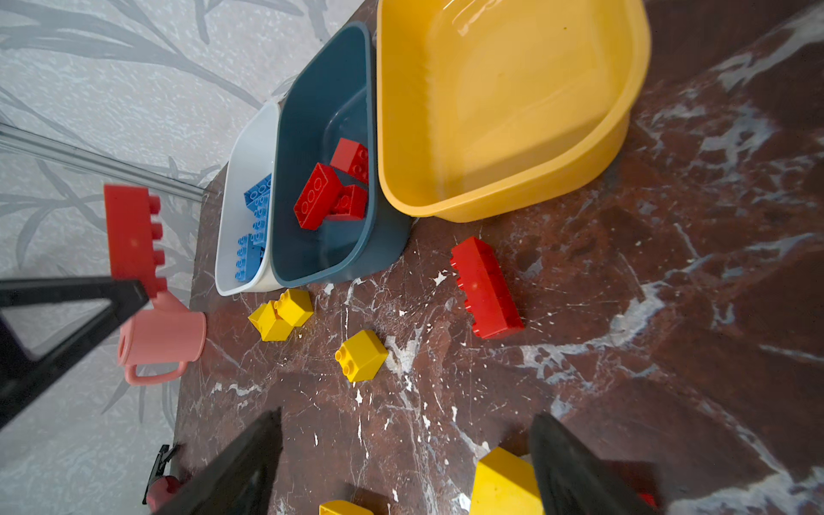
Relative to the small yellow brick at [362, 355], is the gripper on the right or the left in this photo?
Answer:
right
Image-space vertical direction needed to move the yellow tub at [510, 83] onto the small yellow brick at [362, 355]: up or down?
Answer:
down
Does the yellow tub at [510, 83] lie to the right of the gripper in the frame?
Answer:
yes
